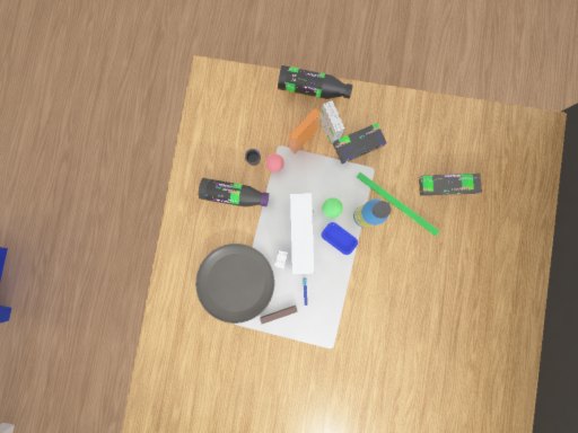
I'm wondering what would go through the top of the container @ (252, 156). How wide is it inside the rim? 2.6 cm
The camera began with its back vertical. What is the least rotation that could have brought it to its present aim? 86°
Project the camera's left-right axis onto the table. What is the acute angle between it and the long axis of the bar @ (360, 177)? 37°
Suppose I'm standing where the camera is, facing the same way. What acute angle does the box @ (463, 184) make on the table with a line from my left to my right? 2°
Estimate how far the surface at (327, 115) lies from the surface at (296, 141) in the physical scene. 8.3 cm
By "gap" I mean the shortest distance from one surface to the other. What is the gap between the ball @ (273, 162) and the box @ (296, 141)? 2.7 cm
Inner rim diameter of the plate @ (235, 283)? 16.1 cm
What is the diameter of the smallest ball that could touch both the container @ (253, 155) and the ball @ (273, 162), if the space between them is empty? 1.2 cm
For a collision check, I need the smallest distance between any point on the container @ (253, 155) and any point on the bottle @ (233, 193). 4.6 cm
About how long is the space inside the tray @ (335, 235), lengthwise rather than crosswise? 6.4 cm
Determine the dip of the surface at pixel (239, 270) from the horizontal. 0°
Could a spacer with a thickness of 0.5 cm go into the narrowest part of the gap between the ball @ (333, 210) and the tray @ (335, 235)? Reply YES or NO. YES
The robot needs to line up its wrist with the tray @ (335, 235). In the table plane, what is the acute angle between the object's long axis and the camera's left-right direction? 37°
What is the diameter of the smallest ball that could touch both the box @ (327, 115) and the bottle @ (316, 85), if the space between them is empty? 3.1 cm
